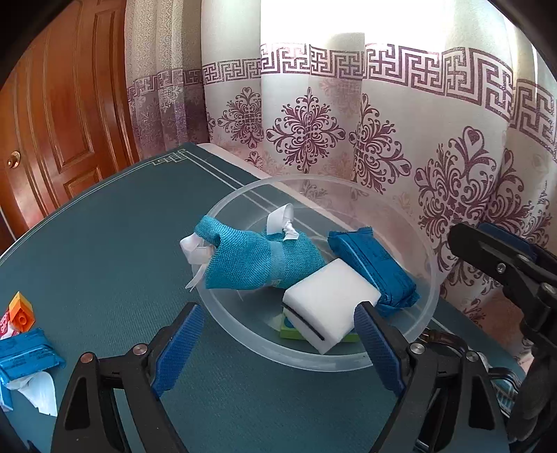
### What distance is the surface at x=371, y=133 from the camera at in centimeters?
Roughly 21.1 cm.

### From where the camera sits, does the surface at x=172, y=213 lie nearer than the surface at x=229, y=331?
No.

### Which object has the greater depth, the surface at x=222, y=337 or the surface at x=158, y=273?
Farther: the surface at x=158, y=273

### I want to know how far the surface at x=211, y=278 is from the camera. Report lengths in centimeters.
I'd say 12.3 cm.

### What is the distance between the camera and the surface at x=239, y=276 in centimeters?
Depth: 13.0 cm.

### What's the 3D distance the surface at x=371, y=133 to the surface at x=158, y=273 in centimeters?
Just about 27.8 cm.

